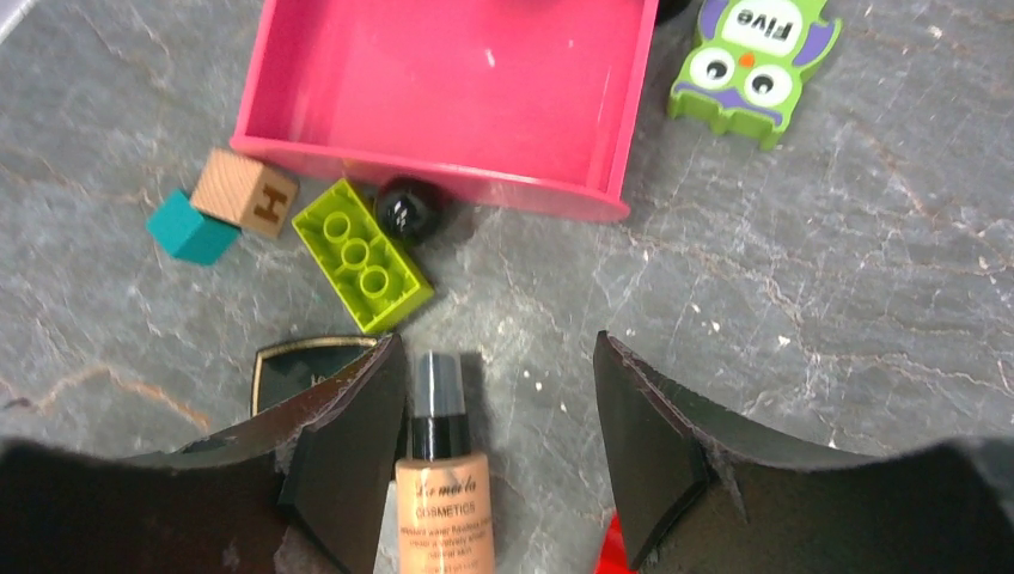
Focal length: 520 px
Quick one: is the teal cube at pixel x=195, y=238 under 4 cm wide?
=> yes
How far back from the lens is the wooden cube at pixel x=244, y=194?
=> 23.3 cm
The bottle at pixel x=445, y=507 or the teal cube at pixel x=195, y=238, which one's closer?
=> the bottle
